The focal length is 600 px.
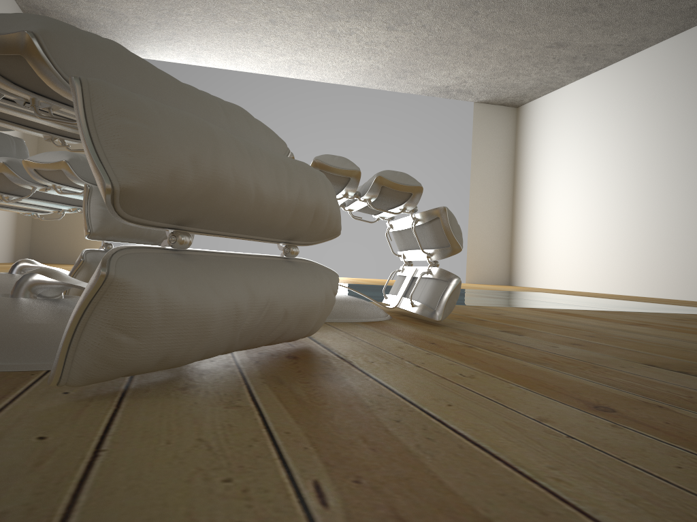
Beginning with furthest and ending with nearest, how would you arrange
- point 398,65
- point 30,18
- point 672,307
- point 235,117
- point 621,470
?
point 398,65 → point 672,307 → point 235,117 → point 30,18 → point 621,470

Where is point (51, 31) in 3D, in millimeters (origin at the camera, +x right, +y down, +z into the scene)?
(-294, -210, 597)

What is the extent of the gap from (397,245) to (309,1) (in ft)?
13.1

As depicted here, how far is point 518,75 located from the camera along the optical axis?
274 inches

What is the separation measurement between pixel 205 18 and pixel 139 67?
5.55 meters

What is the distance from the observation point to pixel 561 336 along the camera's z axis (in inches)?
56.0

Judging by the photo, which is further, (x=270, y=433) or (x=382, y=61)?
(x=382, y=61)

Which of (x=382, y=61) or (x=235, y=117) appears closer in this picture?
(x=235, y=117)

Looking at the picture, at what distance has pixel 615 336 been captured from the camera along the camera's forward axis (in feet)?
4.86

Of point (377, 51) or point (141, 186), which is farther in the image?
point (377, 51)

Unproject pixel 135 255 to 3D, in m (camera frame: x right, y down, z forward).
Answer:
(-0.21, 0.01, 0.60)

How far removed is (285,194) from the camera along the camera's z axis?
2.67ft

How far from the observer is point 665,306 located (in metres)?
3.56

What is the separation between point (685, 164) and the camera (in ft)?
17.7

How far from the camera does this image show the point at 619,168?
6244mm

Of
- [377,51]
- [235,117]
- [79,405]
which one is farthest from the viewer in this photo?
[377,51]

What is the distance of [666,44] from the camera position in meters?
5.72

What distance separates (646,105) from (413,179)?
17.5 ft

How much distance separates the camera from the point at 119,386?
63 centimetres

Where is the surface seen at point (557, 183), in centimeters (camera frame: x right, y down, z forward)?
(252, -71, 729)

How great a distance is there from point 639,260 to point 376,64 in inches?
137

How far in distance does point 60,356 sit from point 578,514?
1.43ft

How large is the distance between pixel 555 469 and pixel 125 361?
384 millimetres
